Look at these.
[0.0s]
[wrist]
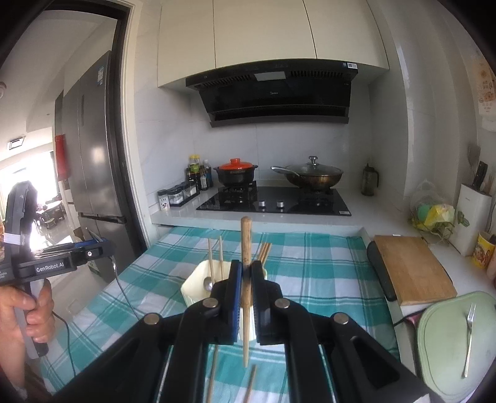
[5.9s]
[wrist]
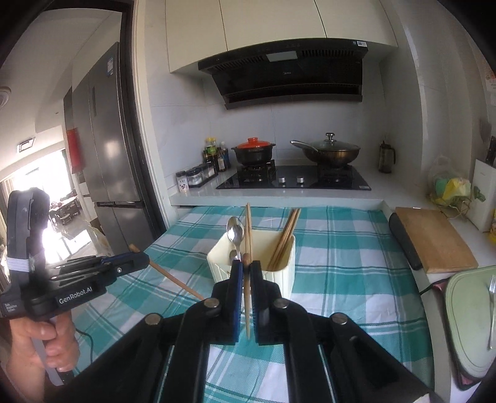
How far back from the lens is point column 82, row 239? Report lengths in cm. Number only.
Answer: 201.1
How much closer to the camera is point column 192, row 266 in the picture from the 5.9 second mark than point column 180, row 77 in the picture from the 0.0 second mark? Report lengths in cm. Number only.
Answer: 26.7
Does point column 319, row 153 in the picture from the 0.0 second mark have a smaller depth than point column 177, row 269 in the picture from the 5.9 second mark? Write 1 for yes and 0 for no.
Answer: 0
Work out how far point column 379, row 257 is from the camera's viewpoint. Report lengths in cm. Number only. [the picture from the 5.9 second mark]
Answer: 42.5
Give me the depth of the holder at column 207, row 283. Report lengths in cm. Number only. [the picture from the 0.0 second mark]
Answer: 43.5
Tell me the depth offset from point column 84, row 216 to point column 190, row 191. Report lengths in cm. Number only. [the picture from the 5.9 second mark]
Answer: -115.0
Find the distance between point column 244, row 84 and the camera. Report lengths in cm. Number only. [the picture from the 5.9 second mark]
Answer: 94.9
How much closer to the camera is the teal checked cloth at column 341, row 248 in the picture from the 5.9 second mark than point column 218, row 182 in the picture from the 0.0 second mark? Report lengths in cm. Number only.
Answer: 88.5
